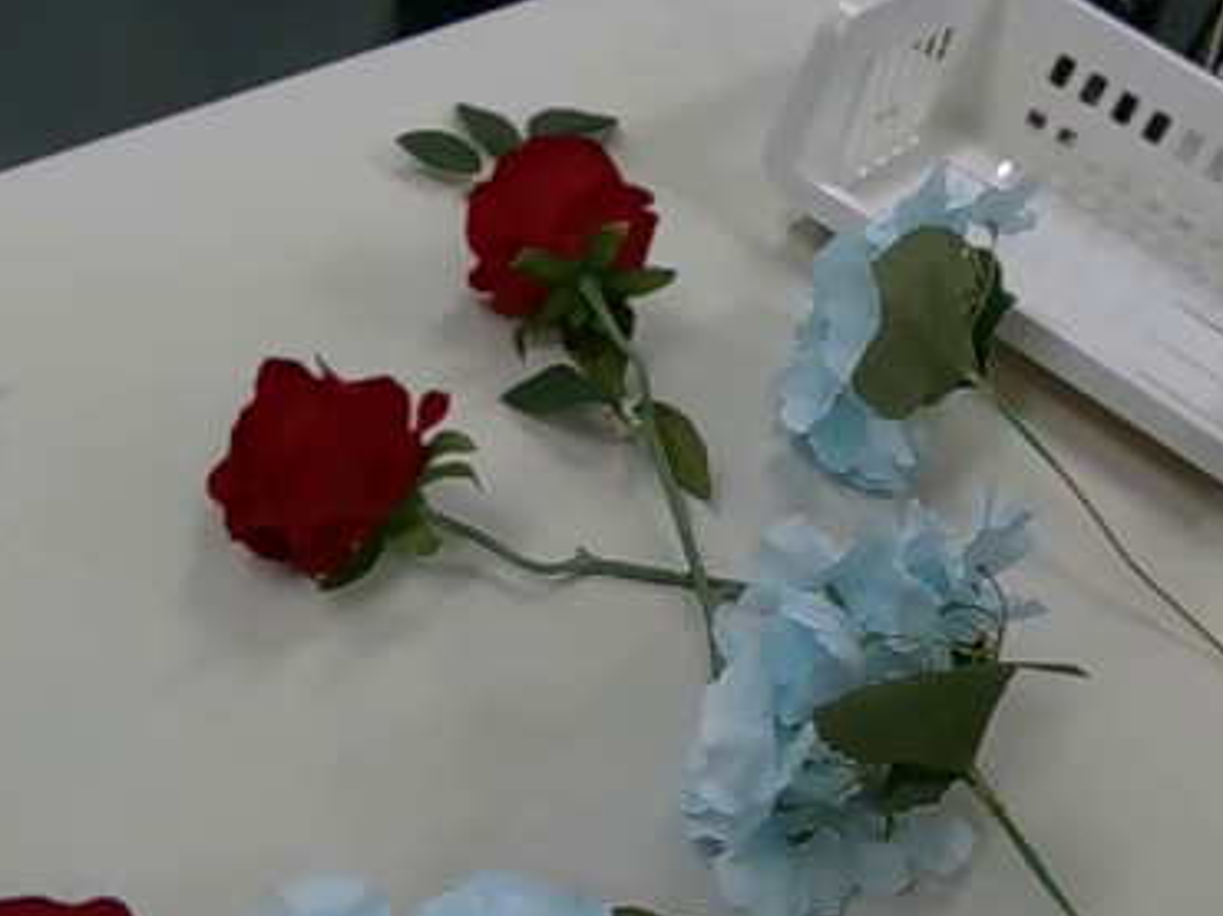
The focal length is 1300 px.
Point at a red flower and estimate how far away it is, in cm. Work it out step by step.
Position in the image: (312, 474)
Edges: (275, 559), (358, 382)
Apparent span = sqrt((358 - 275)^2 + (559 - 382)^2) = 195 px
Real span: about 7.2 cm
Distance = focal length * real span / apparent span = 1300 * 7.2 / 195 = 48.0 cm
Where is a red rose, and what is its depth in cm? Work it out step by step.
Position in the image: (560, 193)
Edges: (474, 250), (629, 185)
Apparent span = sqrt((629 - 474)^2 + (250 - 185)^2) = 168 px
Real span: about 7.6 cm
Distance = focal length * real span / apparent span = 1300 * 7.6 / 168 = 58.8 cm
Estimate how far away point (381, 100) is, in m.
0.71
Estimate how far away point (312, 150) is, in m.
0.66
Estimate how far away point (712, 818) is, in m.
0.45
